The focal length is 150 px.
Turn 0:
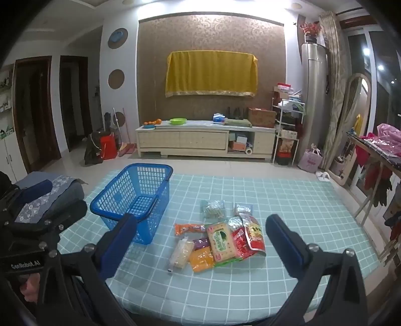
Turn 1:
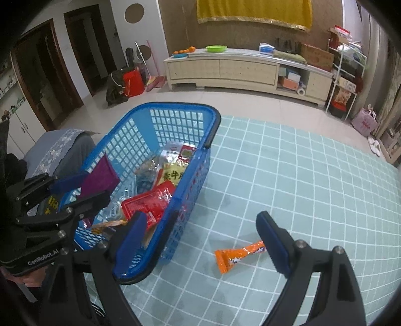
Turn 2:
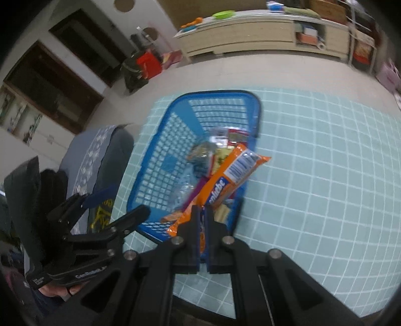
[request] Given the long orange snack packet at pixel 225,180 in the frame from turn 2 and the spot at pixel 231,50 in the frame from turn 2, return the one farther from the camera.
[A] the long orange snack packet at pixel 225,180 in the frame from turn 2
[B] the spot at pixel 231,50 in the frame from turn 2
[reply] [B] the spot at pixel 231,50 in the frame from turn 2
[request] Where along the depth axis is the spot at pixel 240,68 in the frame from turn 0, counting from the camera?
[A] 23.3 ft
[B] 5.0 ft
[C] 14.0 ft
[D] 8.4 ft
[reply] [B] 5.0 ft
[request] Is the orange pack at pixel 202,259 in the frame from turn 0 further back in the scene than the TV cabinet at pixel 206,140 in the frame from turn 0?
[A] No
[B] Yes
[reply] [A] No
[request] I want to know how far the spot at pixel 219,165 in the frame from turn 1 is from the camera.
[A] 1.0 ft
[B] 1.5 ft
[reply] [A] 1.0 ft
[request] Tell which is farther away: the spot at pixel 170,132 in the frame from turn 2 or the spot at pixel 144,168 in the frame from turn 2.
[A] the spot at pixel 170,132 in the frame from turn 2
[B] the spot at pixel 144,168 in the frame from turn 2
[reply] [A] the spot at pixel 170,132 in the frame from turn 2
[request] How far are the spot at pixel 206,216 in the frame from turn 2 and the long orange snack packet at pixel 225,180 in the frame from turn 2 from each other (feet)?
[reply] 0.1 ft.
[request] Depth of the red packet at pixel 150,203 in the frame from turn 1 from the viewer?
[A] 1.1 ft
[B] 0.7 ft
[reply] [B] 0.7 ft
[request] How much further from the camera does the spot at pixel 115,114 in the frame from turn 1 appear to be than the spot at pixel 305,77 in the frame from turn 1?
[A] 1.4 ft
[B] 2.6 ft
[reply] [A] 1.4 ft
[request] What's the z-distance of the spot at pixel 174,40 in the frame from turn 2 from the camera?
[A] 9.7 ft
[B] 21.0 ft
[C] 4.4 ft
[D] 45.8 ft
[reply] [C] 4.4 ft
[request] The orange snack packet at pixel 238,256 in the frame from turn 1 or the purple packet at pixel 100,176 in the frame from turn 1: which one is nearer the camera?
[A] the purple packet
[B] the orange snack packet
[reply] [A] the purple packet
